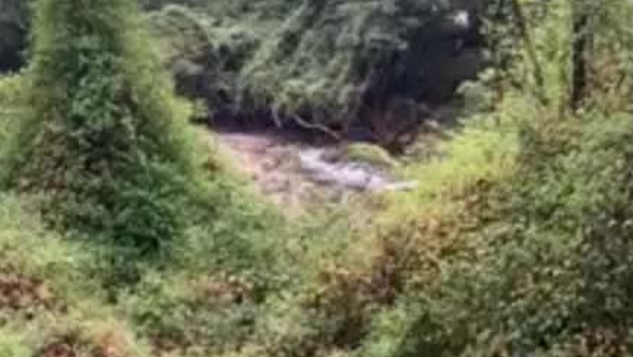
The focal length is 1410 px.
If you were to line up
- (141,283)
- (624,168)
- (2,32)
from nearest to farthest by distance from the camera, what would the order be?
(624,168) < (141,283) < (2,32)

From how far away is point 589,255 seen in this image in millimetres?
11403

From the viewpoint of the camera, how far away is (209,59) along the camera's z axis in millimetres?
35423

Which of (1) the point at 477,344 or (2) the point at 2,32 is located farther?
(2) the point at 2,32

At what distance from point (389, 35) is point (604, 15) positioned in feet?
59.0

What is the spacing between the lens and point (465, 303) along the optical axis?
1189 cm

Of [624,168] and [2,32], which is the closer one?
[624,168]

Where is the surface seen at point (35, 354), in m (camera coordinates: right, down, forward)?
(-2.49, 1.56, 12.54)

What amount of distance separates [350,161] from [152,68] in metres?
12.1

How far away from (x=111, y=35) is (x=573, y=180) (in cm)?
734

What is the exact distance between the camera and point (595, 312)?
37.4ft

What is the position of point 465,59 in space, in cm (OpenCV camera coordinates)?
(344, -275, 3259)

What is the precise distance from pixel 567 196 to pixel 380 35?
1944cm

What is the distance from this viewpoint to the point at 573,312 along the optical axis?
1140cm

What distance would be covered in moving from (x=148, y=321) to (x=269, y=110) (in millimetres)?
20274

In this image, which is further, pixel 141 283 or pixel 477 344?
pixel 141 283

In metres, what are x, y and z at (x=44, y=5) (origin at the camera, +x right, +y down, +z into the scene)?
(-3.32, -2.12, 17.38)

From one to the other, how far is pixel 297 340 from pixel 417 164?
2183 millimetres

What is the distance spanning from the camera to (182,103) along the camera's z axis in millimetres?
17723

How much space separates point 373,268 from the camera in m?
13.3

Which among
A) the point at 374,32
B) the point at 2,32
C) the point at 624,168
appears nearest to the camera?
the point at 624,168

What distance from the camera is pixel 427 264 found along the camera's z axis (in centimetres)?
1255

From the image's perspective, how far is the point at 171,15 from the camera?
35.2 meters
